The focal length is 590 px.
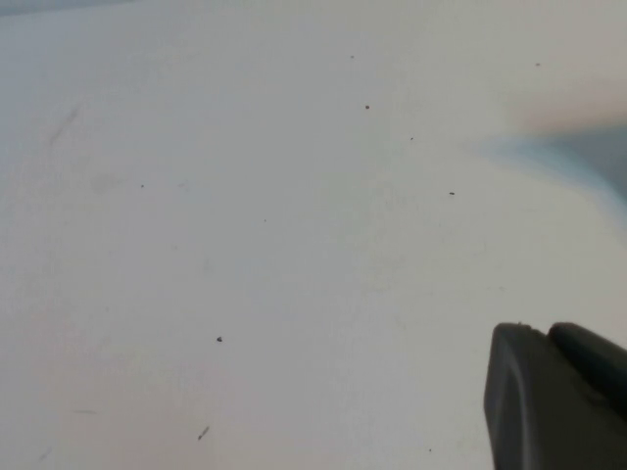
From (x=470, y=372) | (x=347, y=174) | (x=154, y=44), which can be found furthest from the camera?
(x=154, y=44)

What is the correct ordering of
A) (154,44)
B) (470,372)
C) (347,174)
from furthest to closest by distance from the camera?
1. (154,44)
2. (347,174)
3. (470,372)

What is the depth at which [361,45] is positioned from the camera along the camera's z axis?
43.7cm

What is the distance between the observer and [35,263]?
333mm

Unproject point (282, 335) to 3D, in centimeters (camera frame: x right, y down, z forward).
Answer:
(-1.3, 4.4, 28.0)

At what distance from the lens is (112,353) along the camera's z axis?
0.943 ft

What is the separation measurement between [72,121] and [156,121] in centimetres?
6.2

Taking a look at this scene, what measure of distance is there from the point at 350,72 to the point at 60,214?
213 millimetres

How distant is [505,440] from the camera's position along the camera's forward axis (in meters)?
0.101

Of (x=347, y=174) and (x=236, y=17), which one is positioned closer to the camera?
(x=347, y=174)

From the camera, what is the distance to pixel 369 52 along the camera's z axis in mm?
430

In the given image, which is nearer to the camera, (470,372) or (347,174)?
(470,372)

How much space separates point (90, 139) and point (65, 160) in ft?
0.074

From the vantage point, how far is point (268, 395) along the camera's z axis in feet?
0.850

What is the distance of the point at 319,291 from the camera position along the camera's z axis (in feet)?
0.967

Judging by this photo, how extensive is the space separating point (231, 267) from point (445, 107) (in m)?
0.175

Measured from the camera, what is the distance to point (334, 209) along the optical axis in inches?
13.05

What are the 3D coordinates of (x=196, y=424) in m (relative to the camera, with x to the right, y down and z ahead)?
(-0.048, 0.078, 0.254)

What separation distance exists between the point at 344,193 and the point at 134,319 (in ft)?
0.437

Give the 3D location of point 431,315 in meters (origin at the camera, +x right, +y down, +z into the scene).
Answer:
(0.056, 0.034, 0.275)

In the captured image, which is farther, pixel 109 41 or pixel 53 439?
pixel 109 41

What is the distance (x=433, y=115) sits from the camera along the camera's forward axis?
37.4cm
